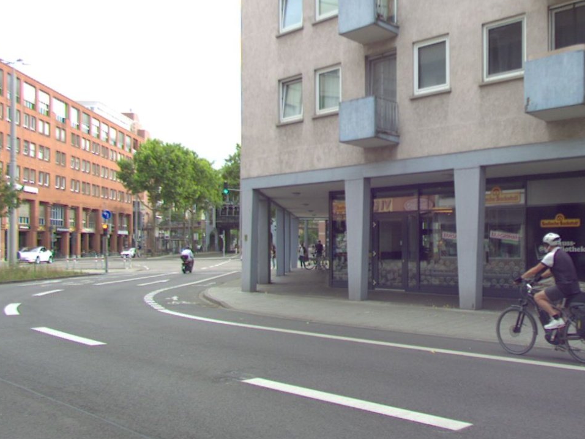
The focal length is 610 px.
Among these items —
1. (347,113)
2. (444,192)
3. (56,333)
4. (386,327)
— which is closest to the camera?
(56,333)

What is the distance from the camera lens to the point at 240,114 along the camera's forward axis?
837 inches

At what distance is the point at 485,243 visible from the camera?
14120mm

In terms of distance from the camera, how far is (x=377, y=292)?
1905cm

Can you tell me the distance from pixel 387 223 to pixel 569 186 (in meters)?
8.75

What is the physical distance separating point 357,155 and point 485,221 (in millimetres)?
4411

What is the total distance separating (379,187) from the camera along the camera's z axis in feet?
66.9

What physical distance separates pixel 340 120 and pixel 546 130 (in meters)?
5.56

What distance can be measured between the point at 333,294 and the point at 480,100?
7704 mm

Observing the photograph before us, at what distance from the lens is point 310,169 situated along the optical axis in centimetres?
1858

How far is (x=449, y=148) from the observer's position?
1471 cm

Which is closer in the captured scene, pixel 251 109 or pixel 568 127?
pixel 568 127

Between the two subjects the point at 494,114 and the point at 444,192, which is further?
the point at 444,192

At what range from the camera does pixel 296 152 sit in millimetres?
19115

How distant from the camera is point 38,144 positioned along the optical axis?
85.3m

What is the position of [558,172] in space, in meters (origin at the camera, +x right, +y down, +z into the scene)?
(7.10, -1.22, 15.45)

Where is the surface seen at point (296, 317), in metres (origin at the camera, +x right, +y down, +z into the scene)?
(0.14, 2.23, 14.50)

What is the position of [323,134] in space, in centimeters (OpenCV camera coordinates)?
(96, -244, 1814)

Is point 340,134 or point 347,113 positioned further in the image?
point 340,134

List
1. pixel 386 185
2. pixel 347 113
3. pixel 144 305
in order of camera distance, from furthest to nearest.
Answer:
pixel 386 185 > pixel 144 305 > pixel 347 113

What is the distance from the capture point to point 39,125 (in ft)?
282

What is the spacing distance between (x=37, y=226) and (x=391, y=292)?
74084 mm

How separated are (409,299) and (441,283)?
6.38 feet
